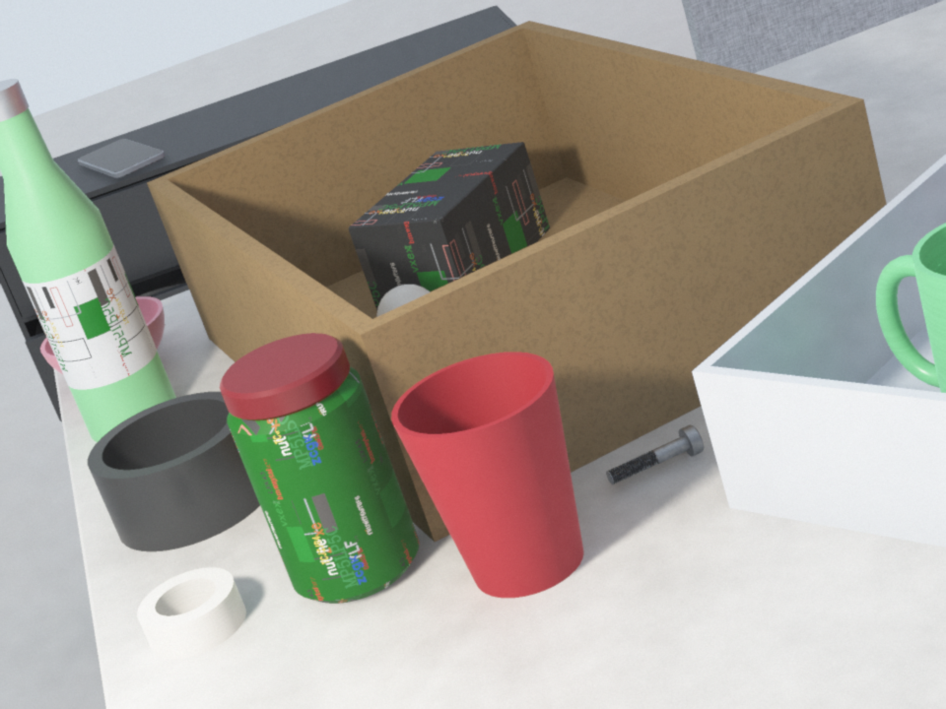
- What's the camera depth reading for the spot at column 905, row 571 in m?
- Approximately 0.771 metres.
- At what distance from the camera does the jar at column 319, row 468 appear in m?
- Approximately 0.848 metres.
- How far is the bottle at column 75, row 279 from me, looking through this camera in m?
- Approximately 1.100 metres.
- Need depth of the spot at column 77, row 290 from the camera. (in m)
- Approximately 1.103 metres.
- Let me know the depth of the spot at column 631, row 533. (in m)
- Approximately 0.865 metres.
- From this vantage point, how far off is the spot at column 291, row 249 in m?
- Approximately 1.257 metres.
